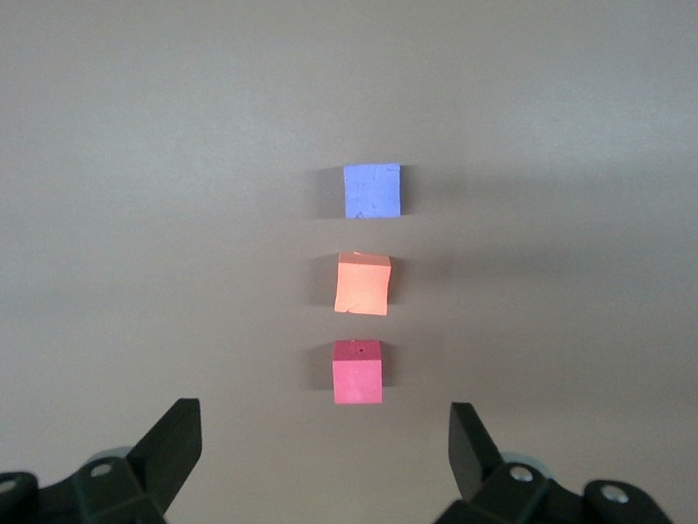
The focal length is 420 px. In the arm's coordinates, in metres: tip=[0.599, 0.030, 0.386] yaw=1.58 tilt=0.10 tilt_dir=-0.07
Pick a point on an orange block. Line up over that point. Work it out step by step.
Orange block: at (364, 273)
Spot straight below the gripper: (345, 268)
Gap right in the picture: about 0.022 m
Gap up in the picture: about -0.007 m
Picture right, in the arm's axes = (cos(yaw), sin(yaw)) = (cos(1.58), sin(1.58)) = (-0.009, 1.000)
Picture up, in the arm's axes = (-sin(yaw), cos(yaw)) = (-1.000, -0.009)
Move = gap right * picture right + gap up * picture up = 0.022 * (-0.009, 1.000) + (-0.007) * (-1.000, -0.009) = (0.007, 0.022) m
Goal = tip + move = (0.599, 0.030) + (0.007, 0.022) = (0.606, 0.052) m
Length of the move = sqrt(0.007^2 + 0.022^2) = 0.023 m
Lined up before the move (within 0.02 m)? 0.023 >= 0.02, so no
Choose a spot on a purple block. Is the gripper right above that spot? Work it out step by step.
Purple block: at (372, 185)
Spot straight below the gripper: (345, 268)
Gap right in the picture: about 0.033 m
Gap up in the picture: about 0.094 m
Picture right, in the arm's axes = (cos(yaw), sin(yaw)) = (cos(1.58), sin(1.58)) = (-0.009, 1.000)
Picture up, in the arm's axes = (-sin(yaw), cos(yaw)) = (-1.000, -0.009)
Move = gap right * picture right + gap up * picture up = 0.033 * (-0.009, 1.000) + 0.094 * (-1.000, -0.009) = (-0.094, 0.032) m
Goal = tip + move = (0.599, 0.030) + (-0.094, 0.032) = (0.505, 0.062) m
Length of the move = sqrt((-0.094)^2 + 0.032^2) = 0.099 m
Lined up (within 0.02 m)? 0.099 >= 0.02, so no
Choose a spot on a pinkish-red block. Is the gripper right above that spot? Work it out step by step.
Pinkish-red block: at (357, 365)
Spot straight below the gripper: (345, 268)
Gap right in the picture: about 0.011 m
Gap up in the picture: about -0.121 m
Picture right, in the arm's axes = (cos(yaw), sin(yaw)) = (cos(1.58), sin(1.58)) = (-0.009, 1.000)
Picture up, in the arm's axes = (-sin(yaw), cos(yaw)) = (-1.000, -0.009)
Move = gap right * picture right + gap up * picture up = 0.011 * (-0.009, 1.000) + (-0.121) * (-1.000, -0.009) = (0.121, 0.012) m
Goal = tip + move = (0.599, 0.030) + (0.121, 0.012) = (0.720, 0.042) m
Length of the move = sqrt(0.121^2 + 0.012^2) = 0.122 m
Lined up (within 0.02 m)? 0.122 >= 0.02, so no
